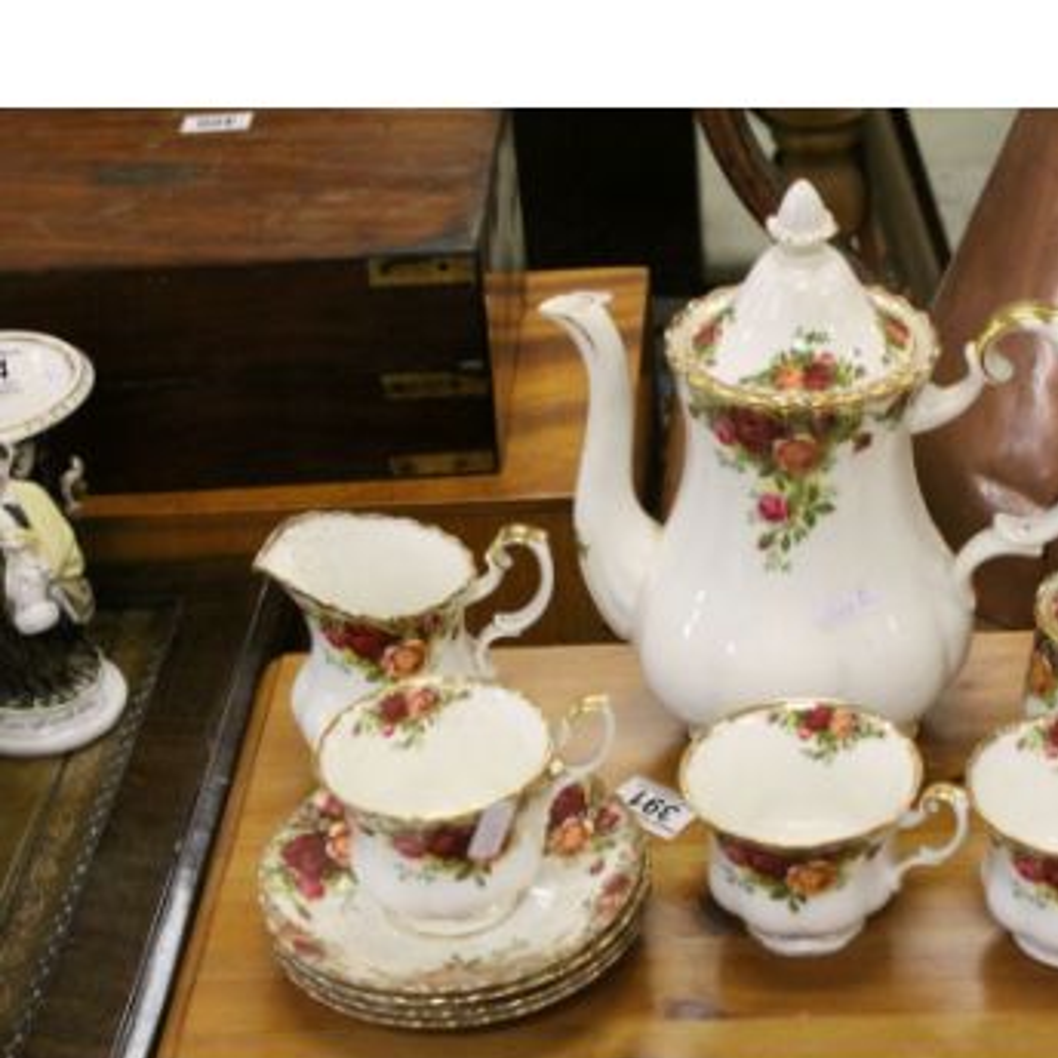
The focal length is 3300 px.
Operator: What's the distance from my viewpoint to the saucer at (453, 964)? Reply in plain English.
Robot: Depth: 1.19 m.
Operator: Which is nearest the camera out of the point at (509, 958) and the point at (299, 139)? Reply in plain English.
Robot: The point at (509, 958) is closer.
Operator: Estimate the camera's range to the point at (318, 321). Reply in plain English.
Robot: The point at (318, 321) sits about 1.52 m away.
